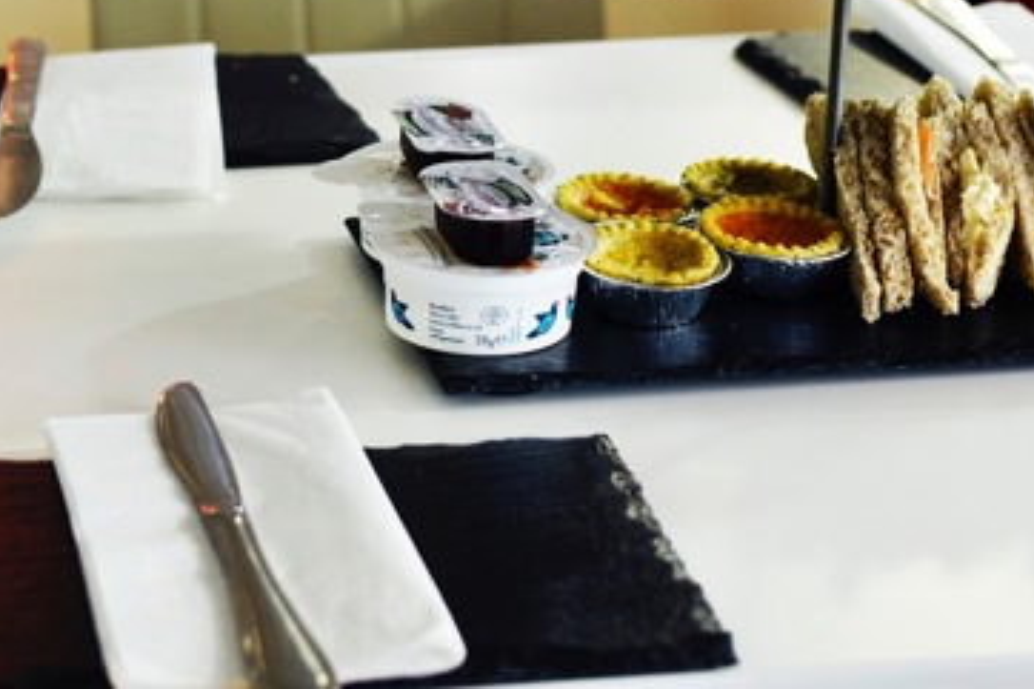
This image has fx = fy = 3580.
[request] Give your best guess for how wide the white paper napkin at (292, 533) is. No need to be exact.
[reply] 0.10 m.
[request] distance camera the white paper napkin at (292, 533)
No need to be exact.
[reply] 0.97 m.
